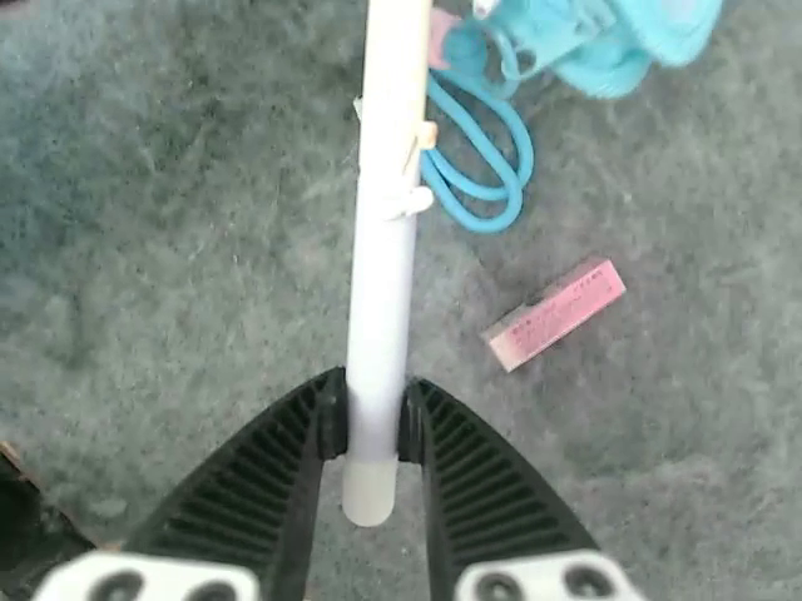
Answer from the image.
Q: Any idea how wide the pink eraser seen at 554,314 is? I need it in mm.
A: Roughly 19 millimetres
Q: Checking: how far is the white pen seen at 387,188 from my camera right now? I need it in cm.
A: Roughly 11.3 centimetres
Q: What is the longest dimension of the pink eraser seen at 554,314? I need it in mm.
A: Roughly 59 millimetres
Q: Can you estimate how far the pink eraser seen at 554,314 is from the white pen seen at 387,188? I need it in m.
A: Roughly 0.133 metres
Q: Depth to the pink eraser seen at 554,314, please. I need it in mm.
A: Roughly 227 millimetres
